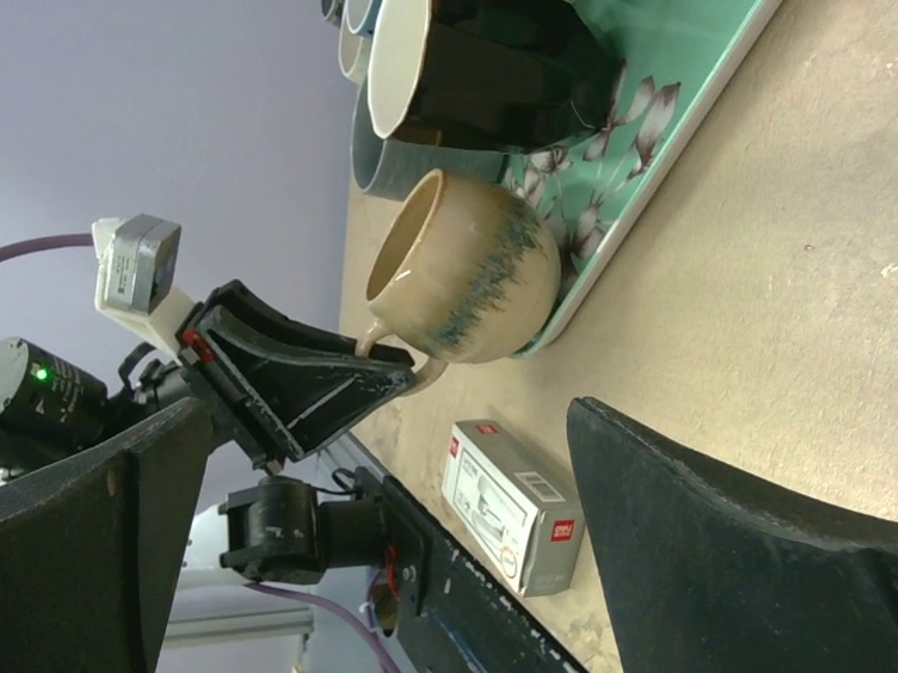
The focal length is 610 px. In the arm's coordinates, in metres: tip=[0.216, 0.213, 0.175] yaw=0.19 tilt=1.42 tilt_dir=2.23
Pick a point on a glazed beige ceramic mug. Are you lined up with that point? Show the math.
Glazed beige ceramic mug: pixel (463, 281)
Spot straight below the gripper: (853, 419)
Error right in the picture: about -0.123 m
Error up in the picture: about 0.075 m
Picture right, in the arm's axes = (cos(yaw), sin(yaw)) = (cos(0.19), sin(0.19)) = (0.982, 0.189)
Picture up, in the arm's axes = (-sin(yaw), cos(yaw)) = (-0.189, 0.982)
Move = error right * picture right + error up * picture up = -0.123 * (0.982, 0.189) + 0.075 * (-0.189, 0.982) = (-0.135, 0.050) m
Goal = tip + move = (0.216, 0.213) + (-0.135, 0.050) = (0.081, 0.263) m
Length of the move = sqrt((-0.135)^2 + 0.050^2) = 0.144 m
Lined up (within 0.02 m)? 0.144 >= 0.02, so no
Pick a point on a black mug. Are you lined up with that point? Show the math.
Black mug: pixel (493, 76)
Spot straight below the gripper: (853, 419)
Error right in the picture: about -0.080 m
Error up in the picture: about 0.160 m
Picture right, in the arm's axes = (cos(yaw), sin(yaw)) = (cos(0.19), sin(0.19)) = (0.982, 0.189)
Picture up, in the arm's axes = (-sin(yaw), cos(yaw)) = (-0.189, 0.982)
Move = error right * picture right + error up * picture up = -0.080 * (0.982, 0.189) + 0.160 * (-0.189, 0.982) = (-0.109, 0.142) m
Goal = tip + move = (0.216, 0.213) + (-0.109, 0.142) = (0.107, 0.355) m
Length of the move = sqrt((-0.109)^2 + 0.142^2) = 0.179 m
Lined up (within 0.02 m)? 0.179 >= 0.02, so no
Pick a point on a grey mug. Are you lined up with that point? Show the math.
Grey mug: pixel (389, 161)
Spot straight below the gripper: (853, 419)
Error right in the picture: about -0.203 m
Error up in the picture: about 0.175 m
Picture right, in the arm's axes = (cos(yaw), sin(yaw)) = (cos(0.19), sin(0.19)) = (0.982, 0.189)
Picture up, in the arm's axes = (-sin(yaw), cos(yaw)) = (-0.189, 0.982)
Move = error right * picture right + error up * picture up = -0.203 * (0.982, 0.189) + 0.175 * (-0.189, 0.982) = (-0.232, 0.133) m
Goal = tip + move = (0.216, 0.213) + (-0.232, 0.133) = (-0.016, 0.346) m
Length of the move = sqrt((-0.232)^2 + 0.133^2) = 0.267 m
Lined up (within 0.02 m)? 0.267 >= 0.02, so no
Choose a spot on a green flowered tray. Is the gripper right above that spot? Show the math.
Green flowered tray: pixel (682, 41)
Spot straight below the gripper: (853, 419)
Error right in the picture: about -0.043 m
Error up in the picture: about 0.171 m
Picture right, in the arm's axes = (cos(yaw), sin(yaw)) = (cos(0.19), sin(0.19)) = (0.982, 0.189)
Picture up, in the arm's axes = (-sin(yaw), cos(yaw)) = (-0.189, 0.982)
Move = error right * picture right + error up * picture up = -0.043 * (0.982, 0.189) + 0.171 * (-0.189, 0.982) = (-0.075, 0.160) m
Goal = tip + move = (0.216, 0.213) + (-0.075, 0.160) = (0.141, 0.373) m
Length of the move = sqrt((-0.075)^2 + 0.160^2) = 0.177 m
Lined up (within 0.02 m)? 0.177 >= 0.02, so no
